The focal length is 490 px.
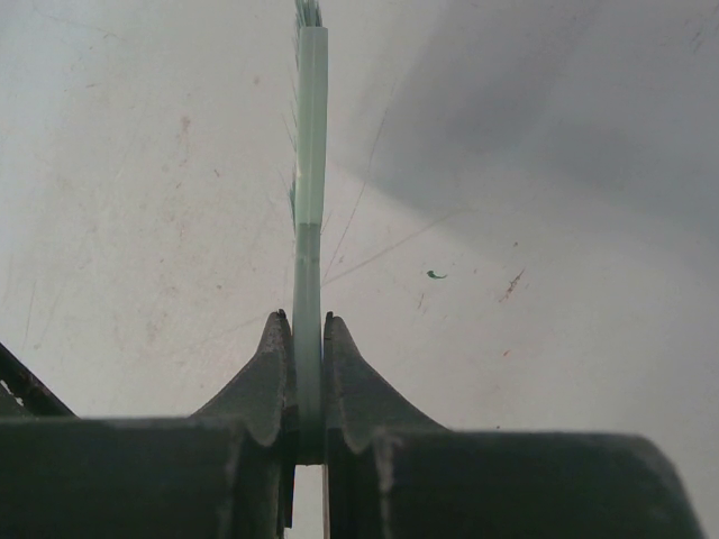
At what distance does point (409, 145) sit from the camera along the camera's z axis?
0.33 m

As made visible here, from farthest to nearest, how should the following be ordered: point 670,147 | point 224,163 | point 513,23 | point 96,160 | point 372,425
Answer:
point 96,160, point 224,163, point 513,23, point 670,147, point 372,425

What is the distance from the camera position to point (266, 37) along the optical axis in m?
0.37

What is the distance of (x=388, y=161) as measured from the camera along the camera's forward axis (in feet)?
1.08

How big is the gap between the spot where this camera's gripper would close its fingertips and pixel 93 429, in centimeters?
11.7

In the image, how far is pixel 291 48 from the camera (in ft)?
1.18

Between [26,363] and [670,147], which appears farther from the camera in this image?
[26,363]

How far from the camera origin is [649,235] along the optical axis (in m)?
0.28

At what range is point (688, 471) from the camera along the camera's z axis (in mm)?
263

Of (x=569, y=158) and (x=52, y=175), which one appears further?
(x=52, y=175)

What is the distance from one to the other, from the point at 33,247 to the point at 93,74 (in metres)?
0.17

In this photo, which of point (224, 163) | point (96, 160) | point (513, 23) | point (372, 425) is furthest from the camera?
point (96, 160)

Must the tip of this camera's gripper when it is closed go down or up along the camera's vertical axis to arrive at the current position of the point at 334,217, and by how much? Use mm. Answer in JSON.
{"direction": "up", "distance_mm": 53}

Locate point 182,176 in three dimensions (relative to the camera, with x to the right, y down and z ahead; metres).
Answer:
(-0.144, -0.076, 0.383)

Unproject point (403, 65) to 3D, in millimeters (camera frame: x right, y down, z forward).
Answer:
(29, -138, 332)

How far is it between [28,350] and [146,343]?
0.14 meters

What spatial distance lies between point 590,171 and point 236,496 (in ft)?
0.99

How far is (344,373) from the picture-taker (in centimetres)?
9.7

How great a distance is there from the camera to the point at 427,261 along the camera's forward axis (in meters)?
0.32

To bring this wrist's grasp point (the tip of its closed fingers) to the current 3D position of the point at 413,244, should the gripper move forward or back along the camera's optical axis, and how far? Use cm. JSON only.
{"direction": "forward", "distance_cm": 17.0}

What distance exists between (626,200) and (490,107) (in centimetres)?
9.6

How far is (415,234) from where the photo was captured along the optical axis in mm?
319

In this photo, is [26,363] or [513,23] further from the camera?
[26,363]

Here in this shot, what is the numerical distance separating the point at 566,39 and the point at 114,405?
0.42m

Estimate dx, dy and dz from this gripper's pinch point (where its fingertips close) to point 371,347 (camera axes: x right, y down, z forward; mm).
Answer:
(22, 35, 173)

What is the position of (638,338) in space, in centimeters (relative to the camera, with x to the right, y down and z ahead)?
(15.1, 3.8, 27.6)

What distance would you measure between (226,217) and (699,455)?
0.33 m
